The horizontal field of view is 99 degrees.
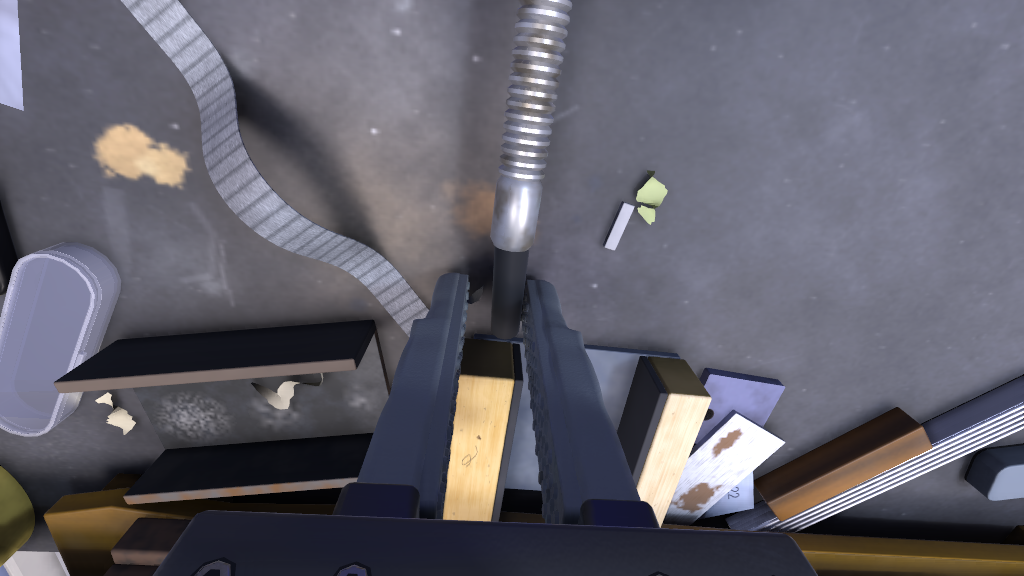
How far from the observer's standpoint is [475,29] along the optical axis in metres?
0.137

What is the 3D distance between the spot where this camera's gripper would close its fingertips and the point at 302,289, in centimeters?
7.5

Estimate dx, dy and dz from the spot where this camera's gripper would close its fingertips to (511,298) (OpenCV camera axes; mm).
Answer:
(6, 0, -19)

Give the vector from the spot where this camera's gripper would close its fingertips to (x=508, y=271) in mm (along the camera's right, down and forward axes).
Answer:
(5, -9, -28)

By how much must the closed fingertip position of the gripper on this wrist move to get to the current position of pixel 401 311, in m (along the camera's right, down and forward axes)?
(-0.038, 0.006, 0.007)

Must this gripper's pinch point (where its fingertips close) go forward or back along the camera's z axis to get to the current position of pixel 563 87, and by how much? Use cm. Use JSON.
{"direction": "back", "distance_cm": 2.3}

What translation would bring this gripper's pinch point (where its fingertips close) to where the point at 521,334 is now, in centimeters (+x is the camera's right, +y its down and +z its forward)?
(1.0, 1.6, 1.5)

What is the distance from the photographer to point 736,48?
0.467 feet

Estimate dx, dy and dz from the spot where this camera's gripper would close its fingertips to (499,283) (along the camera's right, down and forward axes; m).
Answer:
(0.002, -0.005, -0.023)

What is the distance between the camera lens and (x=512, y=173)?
0.399ft

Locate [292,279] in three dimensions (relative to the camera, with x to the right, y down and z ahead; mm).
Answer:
(-85, -3, 170)

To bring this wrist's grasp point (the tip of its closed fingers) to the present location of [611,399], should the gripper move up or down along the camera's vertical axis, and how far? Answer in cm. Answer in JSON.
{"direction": "down", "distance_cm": 4.6}

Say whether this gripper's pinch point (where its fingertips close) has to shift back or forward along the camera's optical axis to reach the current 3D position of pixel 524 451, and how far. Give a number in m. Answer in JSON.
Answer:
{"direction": "forward", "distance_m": 0.037}

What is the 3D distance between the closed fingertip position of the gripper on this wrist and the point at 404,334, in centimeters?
4.3

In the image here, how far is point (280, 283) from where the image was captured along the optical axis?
170 mm

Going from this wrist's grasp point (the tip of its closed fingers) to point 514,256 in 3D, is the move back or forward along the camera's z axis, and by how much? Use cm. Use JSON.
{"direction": "back", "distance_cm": 3.3}

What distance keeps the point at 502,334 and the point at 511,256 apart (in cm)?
3.9

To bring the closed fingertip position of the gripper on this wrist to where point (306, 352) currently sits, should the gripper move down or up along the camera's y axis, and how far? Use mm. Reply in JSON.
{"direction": "down", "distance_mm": 20}
